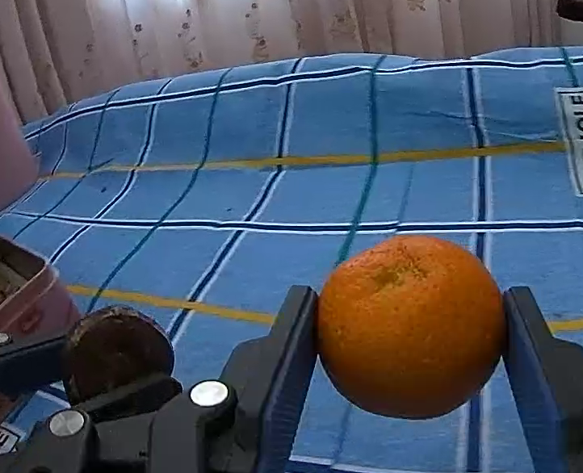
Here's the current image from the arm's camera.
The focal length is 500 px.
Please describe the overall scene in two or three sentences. A dark gripper holds a round orange fruit between its jaws above a surface covered with a blue patterned cloth. Pinkish objects are partly visible at the left edge, and a pale curtain-like fabric hangs in the background.
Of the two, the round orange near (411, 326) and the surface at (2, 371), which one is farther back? The surface at (2, 371)
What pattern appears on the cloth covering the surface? A plaid pattern of crossing stripes
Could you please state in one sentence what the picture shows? The picture shows an orange citrus fruit held between the dark jaws of a gripper, with a blue cloth behind it.
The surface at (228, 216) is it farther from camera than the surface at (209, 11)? Nope
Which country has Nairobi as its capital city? Nairobi is the capital city of Kenya.
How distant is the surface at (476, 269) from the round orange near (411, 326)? Approximately 2.1 cm
